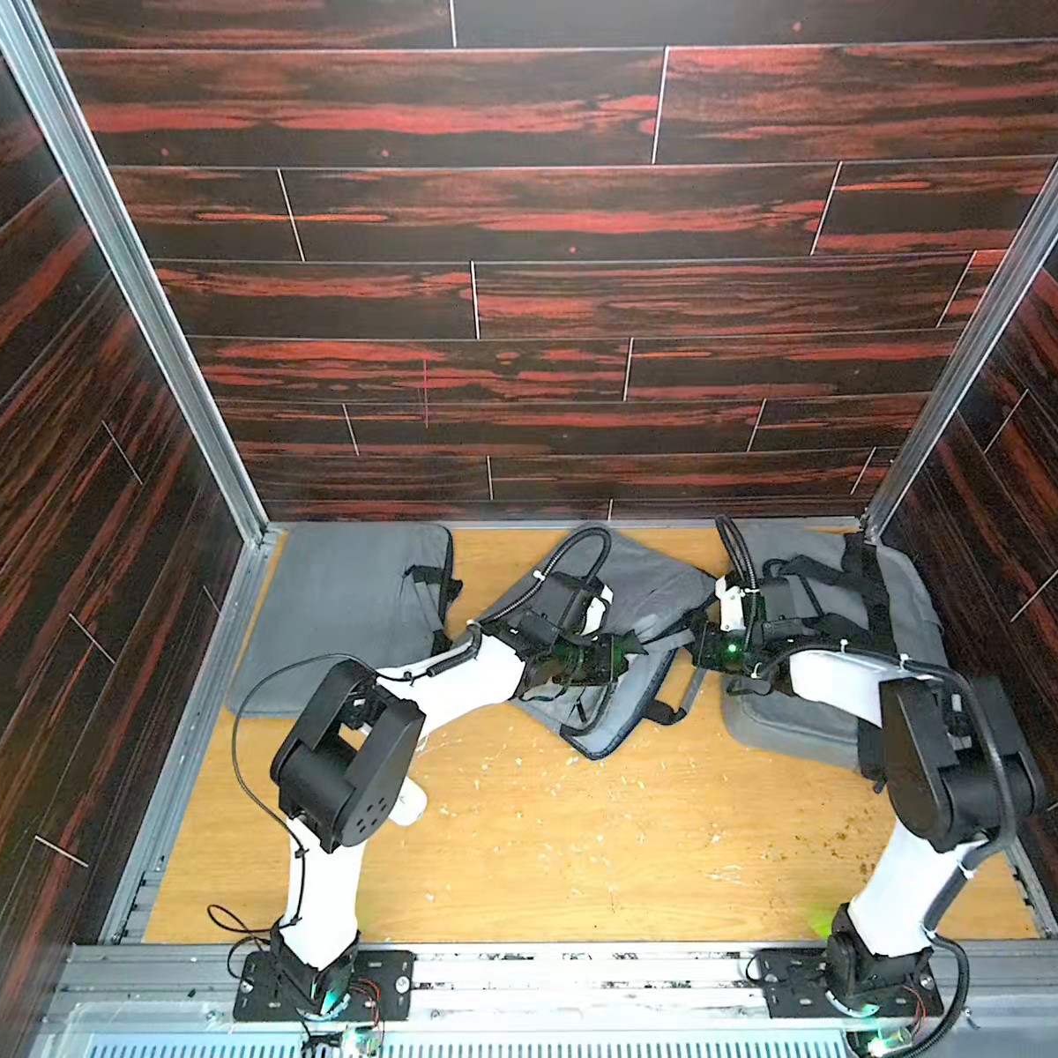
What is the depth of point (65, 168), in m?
0.761
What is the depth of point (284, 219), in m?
0.820
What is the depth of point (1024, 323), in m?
0.884
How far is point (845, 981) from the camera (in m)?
0.676
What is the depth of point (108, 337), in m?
0.843
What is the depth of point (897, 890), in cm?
59.3
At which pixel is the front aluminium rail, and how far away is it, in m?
(480, 1002), 0.749 m
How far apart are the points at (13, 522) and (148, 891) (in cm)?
49.2
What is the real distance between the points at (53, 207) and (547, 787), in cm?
93.2
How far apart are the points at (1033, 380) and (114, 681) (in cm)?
128.8
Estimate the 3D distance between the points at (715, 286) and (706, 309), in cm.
3.0
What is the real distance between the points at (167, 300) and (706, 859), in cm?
106.9
